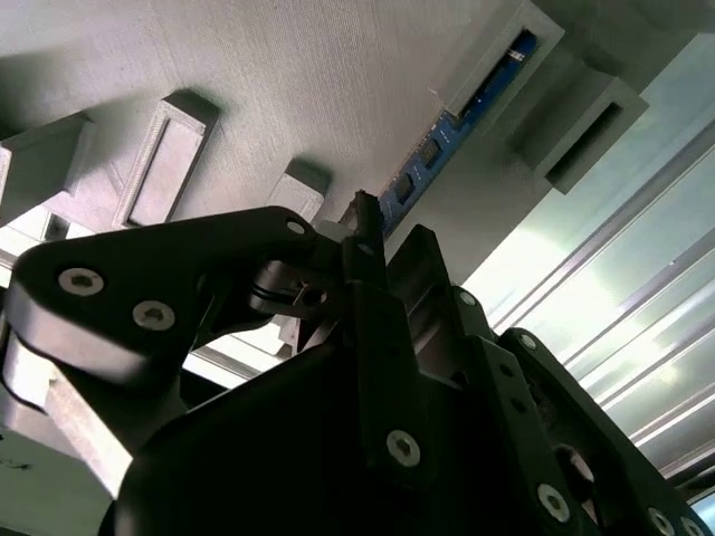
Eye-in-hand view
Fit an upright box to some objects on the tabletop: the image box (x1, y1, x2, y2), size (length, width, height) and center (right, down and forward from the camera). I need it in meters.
- gray plastic slot holder: [517, 69, 648, 193]; [0.034, 0.016, 0.027]; [0.071, -0.048, 0.146] m

